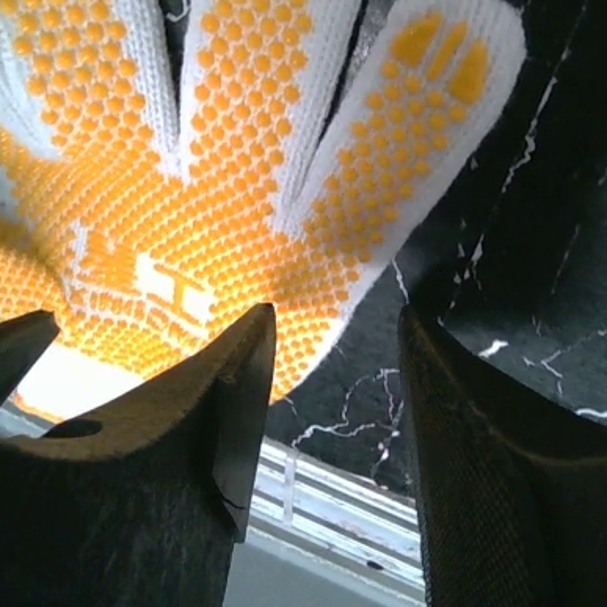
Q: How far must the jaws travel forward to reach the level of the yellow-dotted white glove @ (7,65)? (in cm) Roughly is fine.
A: 2 cm
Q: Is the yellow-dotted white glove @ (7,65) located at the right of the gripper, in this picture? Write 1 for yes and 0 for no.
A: 0
